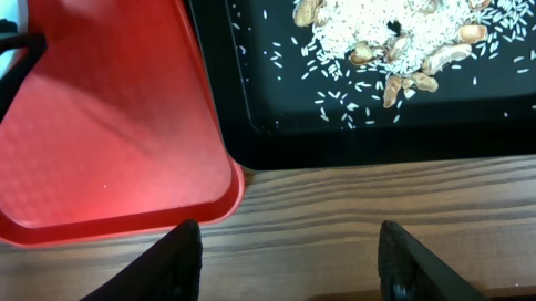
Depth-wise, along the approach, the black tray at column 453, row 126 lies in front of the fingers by 16.4 centimeters.
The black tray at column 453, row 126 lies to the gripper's right.
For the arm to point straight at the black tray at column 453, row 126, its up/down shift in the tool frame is 5.3 centimeters down.
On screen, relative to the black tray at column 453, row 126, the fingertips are lower.
